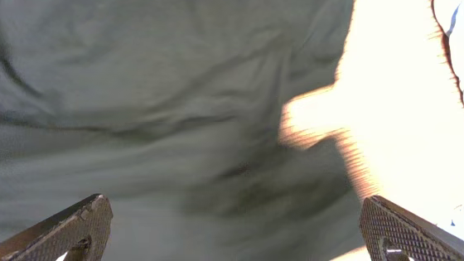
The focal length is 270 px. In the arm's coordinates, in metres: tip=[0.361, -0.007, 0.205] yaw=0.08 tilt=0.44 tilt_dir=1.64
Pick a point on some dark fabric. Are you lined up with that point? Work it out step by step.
Dark fabric: at (144, 60)
Going straight down, the gripper lands at: (235, 143)
Error right in the picture ~ -0.107 m
Error up in the picture ~ 0.096 m
Picture right, in the arm's axes = (cos(yaw), sin(yaw)) = (cos(0.08), sin(0.08)) = (0.997, 0.080)
Picture up, in the arm's axes = (-sin(yaw), cos(yaw)) = (-0.080, 0.997)
Move = error right * picture right + error up * picture up = -0.107 * (0.997, 0.080) + 0.096 * (-0.080, 0.997) = (-0.114, 0.087) m
New position = tip + move = (0.361, -0.007) + (-0.114, 0.087) = (0.247, 0.080) m
Length of the move = sqrt((-0.114)**2 + 0.087**2) = 0.143 m
Lined up (within 0.02 m)? 0.143 >= 0.02, so no
